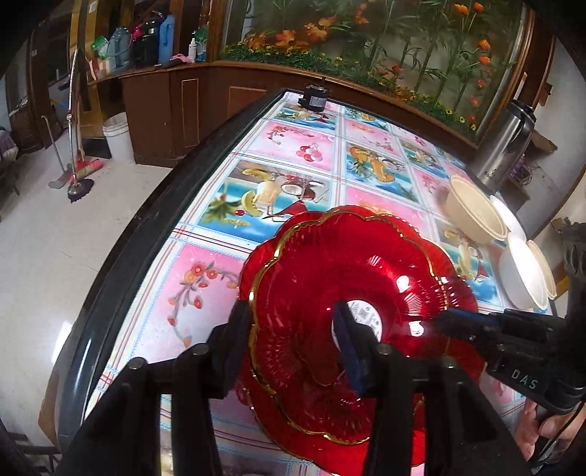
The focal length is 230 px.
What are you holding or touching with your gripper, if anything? Your black gripper fingers are at a red dish with a wavy gold rim, but it isn't clear whether they are gripping it.
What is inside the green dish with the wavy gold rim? The dish is red, not green.
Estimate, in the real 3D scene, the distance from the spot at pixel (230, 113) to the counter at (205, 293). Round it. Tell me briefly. roughly 136 centimetres
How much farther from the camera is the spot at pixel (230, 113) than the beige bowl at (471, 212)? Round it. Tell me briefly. Roughly 93 centimetres farther from the camera.
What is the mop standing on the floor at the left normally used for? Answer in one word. Cleaning
